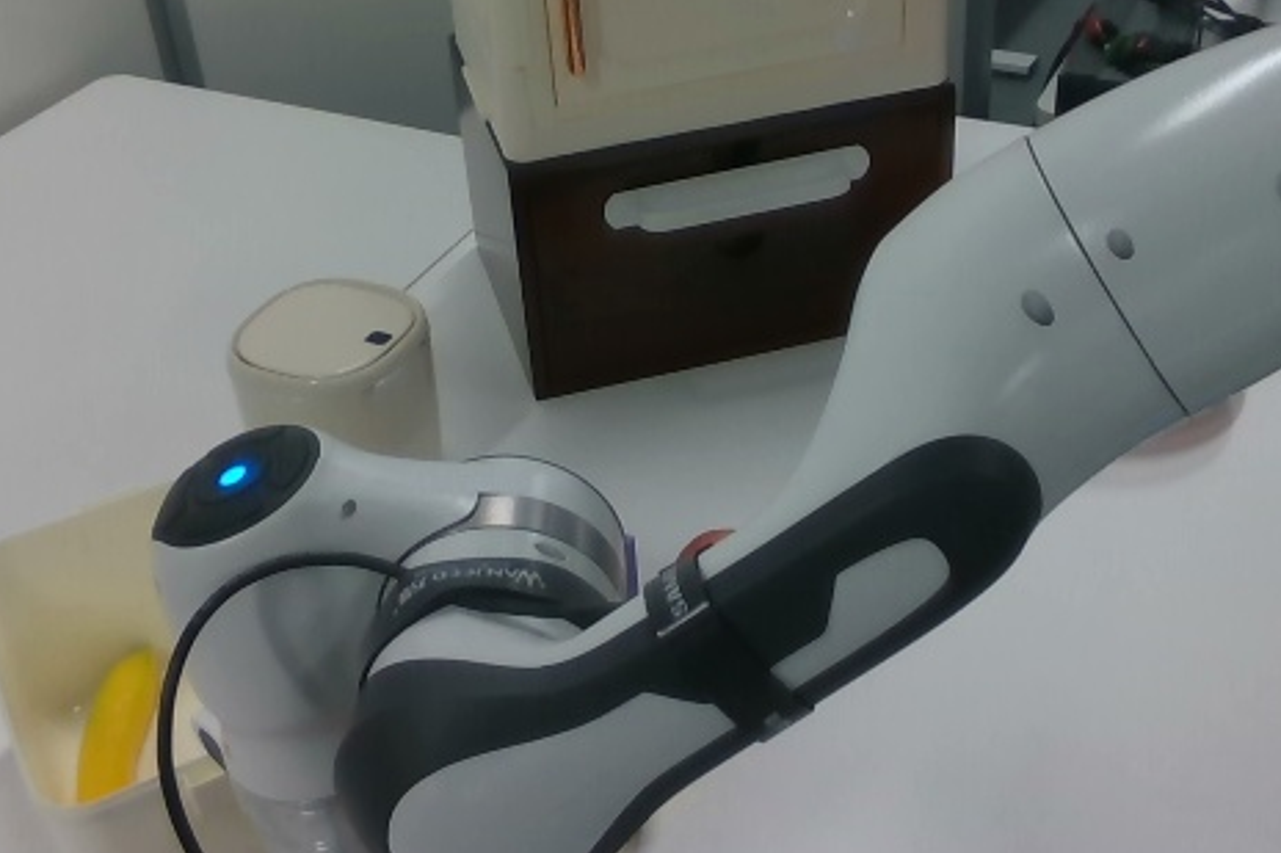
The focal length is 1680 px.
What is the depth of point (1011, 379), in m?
0.529
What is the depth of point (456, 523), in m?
0.626
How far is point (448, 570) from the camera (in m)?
0.607
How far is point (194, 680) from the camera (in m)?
0.645
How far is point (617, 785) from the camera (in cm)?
54.8
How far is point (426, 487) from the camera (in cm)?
63.5
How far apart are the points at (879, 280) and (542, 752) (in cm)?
19.2
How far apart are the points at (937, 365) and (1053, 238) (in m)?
0.054
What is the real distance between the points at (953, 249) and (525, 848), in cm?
24.0
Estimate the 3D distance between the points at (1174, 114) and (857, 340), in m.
0.123
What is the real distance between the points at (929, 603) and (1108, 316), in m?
0.107
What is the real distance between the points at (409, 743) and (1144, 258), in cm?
28.0
